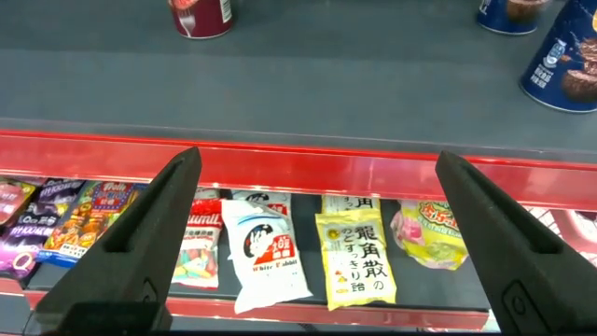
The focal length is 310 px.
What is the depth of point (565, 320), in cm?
6.6
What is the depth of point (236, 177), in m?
0.218
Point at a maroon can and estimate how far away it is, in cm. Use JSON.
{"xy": [201, 17], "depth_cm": 28.4}
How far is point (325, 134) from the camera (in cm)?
21.1
